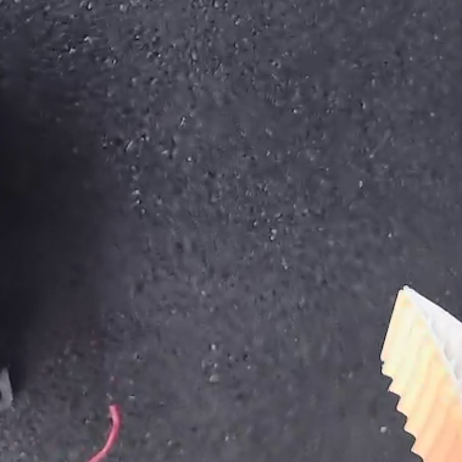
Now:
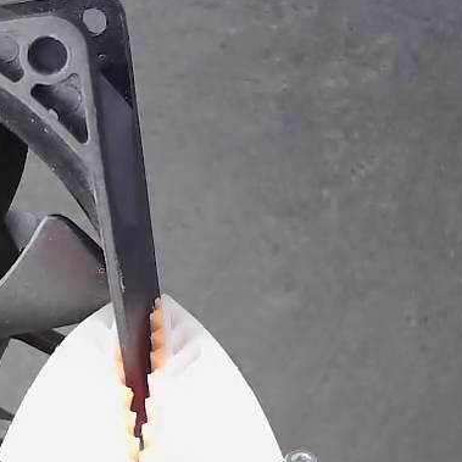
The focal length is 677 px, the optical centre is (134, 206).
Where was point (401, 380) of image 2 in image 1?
[198, 455]
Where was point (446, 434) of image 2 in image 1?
out of view
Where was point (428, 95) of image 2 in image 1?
[234, 26]
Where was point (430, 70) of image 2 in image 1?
out of view
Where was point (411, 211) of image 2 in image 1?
[202, 214]
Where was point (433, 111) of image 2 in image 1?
[242, 52]
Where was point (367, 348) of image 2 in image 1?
[139, 414]
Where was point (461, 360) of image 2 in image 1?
[291, 425]
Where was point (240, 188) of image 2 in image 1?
out of view
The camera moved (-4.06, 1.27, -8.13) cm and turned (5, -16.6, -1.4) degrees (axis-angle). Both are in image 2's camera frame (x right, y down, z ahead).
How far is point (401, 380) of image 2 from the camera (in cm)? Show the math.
Match in image 1: (198, 455)
Lens distortion: too large to triangulate
Estimated depth ≈ 22.5 cm
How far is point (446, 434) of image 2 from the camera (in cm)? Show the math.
Match in image 1: out of view, so can't triangulate
Estimated depth ≈ 22.4 cm
